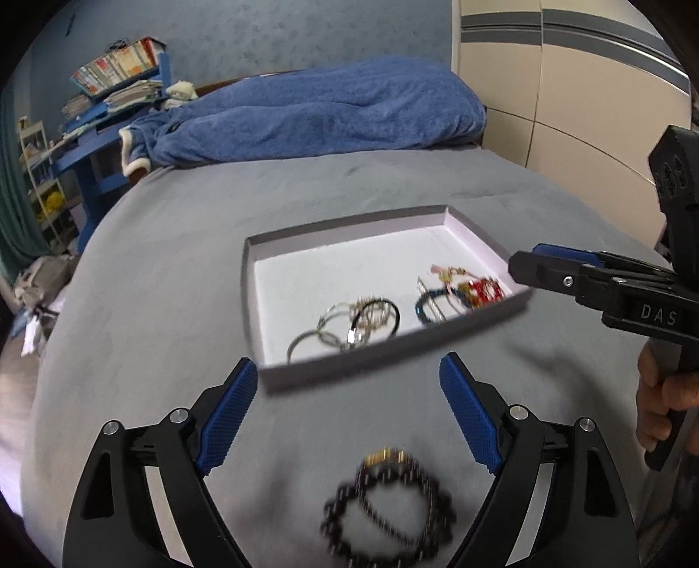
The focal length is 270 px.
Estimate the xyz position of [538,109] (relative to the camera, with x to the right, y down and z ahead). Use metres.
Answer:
(1.017, -0.968, 0.935)

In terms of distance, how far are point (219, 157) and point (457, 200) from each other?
0.75 metres

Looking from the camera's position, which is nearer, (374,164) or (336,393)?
(336,393)

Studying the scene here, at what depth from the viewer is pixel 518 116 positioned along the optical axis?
1089 mm

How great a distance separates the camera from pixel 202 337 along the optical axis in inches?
9.47

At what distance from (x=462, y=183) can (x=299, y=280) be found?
0.49 m

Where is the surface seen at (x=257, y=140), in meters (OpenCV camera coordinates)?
(-0.311, -0.496, 0.767)

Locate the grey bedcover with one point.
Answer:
(175, 262)

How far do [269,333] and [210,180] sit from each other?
591 mm

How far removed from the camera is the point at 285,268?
0.32 m

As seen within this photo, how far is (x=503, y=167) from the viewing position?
711 mm

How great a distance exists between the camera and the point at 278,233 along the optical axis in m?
0.32

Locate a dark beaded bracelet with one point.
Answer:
(389, 507)

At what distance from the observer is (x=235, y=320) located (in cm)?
26.0

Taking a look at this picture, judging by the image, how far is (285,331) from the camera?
246mm

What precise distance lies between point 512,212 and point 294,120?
72.8cm

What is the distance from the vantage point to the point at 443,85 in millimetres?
771

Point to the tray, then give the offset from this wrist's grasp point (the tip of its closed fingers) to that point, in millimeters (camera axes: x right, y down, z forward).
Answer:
(280,376), offset (-52, 31, 58)

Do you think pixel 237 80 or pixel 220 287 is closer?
pixel 220 287

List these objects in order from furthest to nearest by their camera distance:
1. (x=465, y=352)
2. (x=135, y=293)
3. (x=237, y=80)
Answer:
(x=237, y=80) > (x=135, y=293) > (x=465, y=352)
